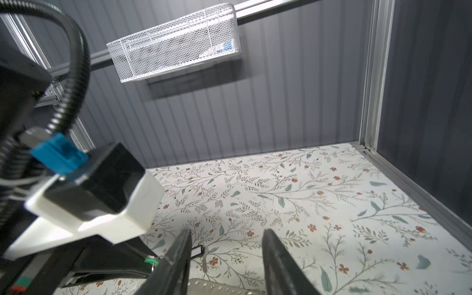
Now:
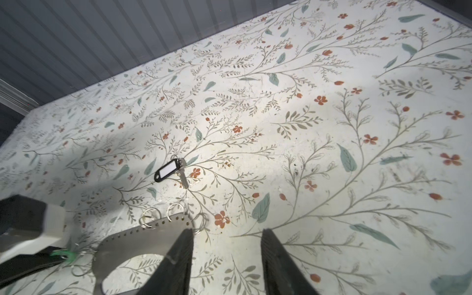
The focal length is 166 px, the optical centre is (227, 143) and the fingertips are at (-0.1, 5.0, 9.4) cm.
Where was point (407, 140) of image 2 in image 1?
[369, 277]
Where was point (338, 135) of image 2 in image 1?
[321, 259]
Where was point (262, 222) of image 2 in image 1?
out of view
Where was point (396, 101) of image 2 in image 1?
[363, 243]
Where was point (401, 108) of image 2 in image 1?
[366, 250]
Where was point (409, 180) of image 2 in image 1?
out of view
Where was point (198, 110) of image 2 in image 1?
[224, 210]
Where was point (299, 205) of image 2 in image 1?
out of view
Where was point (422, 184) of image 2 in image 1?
out of view
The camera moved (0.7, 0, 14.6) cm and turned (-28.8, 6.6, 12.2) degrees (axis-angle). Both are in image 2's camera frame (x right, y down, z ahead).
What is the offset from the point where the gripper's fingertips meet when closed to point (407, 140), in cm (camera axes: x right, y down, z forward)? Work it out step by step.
In image 1: (369, 277)
Lens distortion: small
Corrected for the turn = (369, 277) rotated by (28.8, -6.6, -12.2) degrees = (329, 147)
Parallax in x = 329 - 407 = -78 px
Pixels from centre = 329 - 227 = 102 px
Depth = (focal length · move right - pixels from centre · move ahead) / parallax = (166 · 0.7 - 102 · 14.6) / (-78) = (116.2 - 1489.2) / (-78) = -1373 / (-78) = 17.6 cm
Right of the camera = (x - centre x) · depth / focal length = (407 - 227) · 17.6 / 166 = 19.1 cm
Down from the camera = (y - centre y) · depth / focal length = (140 - 143) · 17.6 / 166 = -0.3 cm
Offset = (right, down, depth) - fingertips = (19.1, -0.3, 17.6) - (-0.1, 5.0, 9.4) = (19.2, -5.3, 8.2) cm
Would closing now pinch that exact spot? no
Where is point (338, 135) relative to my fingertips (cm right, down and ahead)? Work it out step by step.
In image 1: (321, 259)
Lens distortion: small
Corrected for the turn = (321, 259) rotated by (28.8, -6.6, -12.2) degrees = (295, 143)
Parallax in x = 295 - 338 = -43 px
Pixels from centre = 295 - 227 = 68 px
Depth = (focal length · move right - pixels from centre · move ahead) / parallax = (166 · 0.7 - 68 · 14.6) / (-43) = (116.2 - 992.8) / (-43) = -876.6 / (-43) = 20.4 cm
Right of the camera ≈ 13.8 cm
Down from the camera ≈ -1.0 cm
Offset = (right, down, depth) - fingertips = (13.8, -1.0, 20.4) - (-0.1, 5.0, 9.4) = (13.9, -6.0, 11.0) cm
Would closing now pinch that exact spot? no
